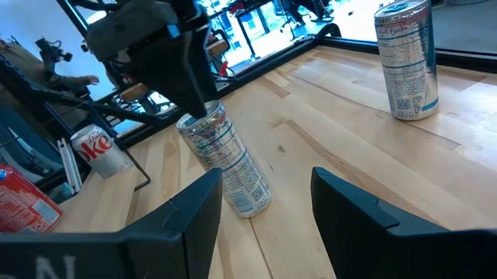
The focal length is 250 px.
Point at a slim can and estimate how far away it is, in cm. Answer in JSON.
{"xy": [94, 146], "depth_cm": 48.8}
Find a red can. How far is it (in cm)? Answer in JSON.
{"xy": [29, 211], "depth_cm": 36.3}
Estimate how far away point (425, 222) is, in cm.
6.2
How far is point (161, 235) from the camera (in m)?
0.056
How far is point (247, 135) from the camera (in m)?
0.473
